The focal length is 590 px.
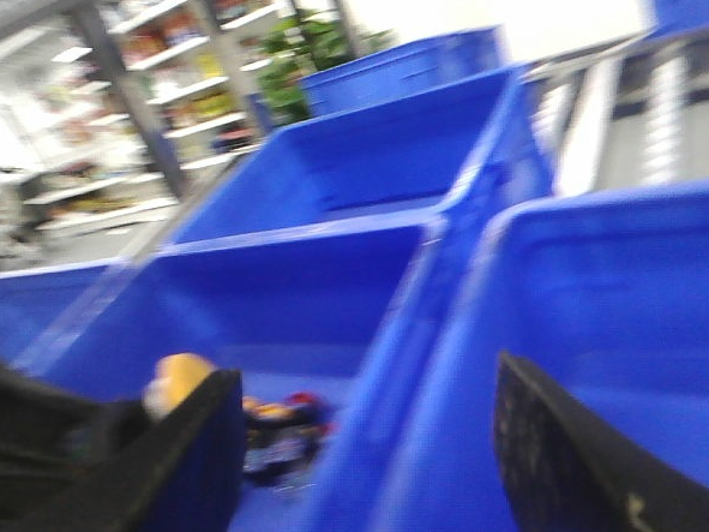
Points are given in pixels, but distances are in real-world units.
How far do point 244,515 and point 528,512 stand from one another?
0.51 m

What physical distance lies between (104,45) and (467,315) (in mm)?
1269

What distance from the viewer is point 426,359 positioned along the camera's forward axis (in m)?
0.42

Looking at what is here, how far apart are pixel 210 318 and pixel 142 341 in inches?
3.56

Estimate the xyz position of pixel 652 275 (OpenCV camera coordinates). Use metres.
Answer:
(0.222, 0.007, 0.437)

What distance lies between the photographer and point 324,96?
1.66m

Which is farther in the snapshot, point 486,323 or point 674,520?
point 486,323

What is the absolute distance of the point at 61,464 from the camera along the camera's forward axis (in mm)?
237

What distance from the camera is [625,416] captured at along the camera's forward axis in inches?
17.55

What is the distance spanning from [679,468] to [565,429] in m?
0.38

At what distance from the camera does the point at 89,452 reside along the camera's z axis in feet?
0.78

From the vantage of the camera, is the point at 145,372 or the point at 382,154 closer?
the point at 145,372

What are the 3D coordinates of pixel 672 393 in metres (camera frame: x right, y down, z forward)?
(0.237, 0.095, 0.442)

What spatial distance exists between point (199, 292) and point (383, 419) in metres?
0.43

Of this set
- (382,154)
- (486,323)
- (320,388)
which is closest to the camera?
(486,323)

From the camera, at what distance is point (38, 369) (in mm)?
626

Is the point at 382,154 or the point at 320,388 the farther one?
the point at 382,154

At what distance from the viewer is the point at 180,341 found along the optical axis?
2.478ft

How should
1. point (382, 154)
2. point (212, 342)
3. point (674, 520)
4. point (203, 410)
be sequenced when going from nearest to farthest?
point (674, 520), point (203, 410), point (212, 342), point (382, 154)

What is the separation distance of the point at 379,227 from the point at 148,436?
440mm

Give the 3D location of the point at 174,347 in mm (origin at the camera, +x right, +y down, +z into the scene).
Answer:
(-226, 102, 748)

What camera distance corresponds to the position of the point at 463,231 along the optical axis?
50.6cm

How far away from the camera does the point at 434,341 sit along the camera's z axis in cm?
43.6
